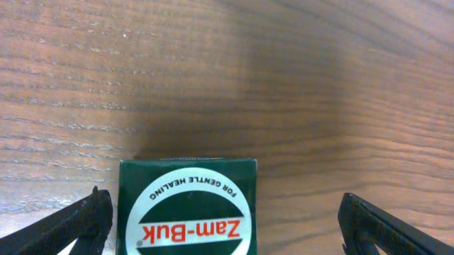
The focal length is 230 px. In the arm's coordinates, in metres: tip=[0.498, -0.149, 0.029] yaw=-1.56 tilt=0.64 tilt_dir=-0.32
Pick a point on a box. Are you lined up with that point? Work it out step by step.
Box: pixel (186, 197)
Going straight down, the gripper lands at: (222, 209)
Error right in the image: about -0.016 m
Error up in the image: about 0.005 m
Image right, in the arm's axes = (cos(yaw), sin(yaw)) = (cos(-1.56), sin(-1.56)) = (0.011, -1.000)
Image up, in the arm's axes = (-sin(yaw), cos(yaw)) = (1.000, 0.011)
Move = error right * image right + error up * image up = -0.016 * (0.011, -1.000) + 0.005 * (1.000, 0.011) = (0.005, 0.016) m
Target = tip + move = (0.498, -0.149) + (0.005, 0.016) = (0.503, -0.133) m
Distance to move = sqrt(0.005^2 + 0.016^2) = 0.017 m
Lined up (within 0.02 m)? 0.017 < 0.02, so yes
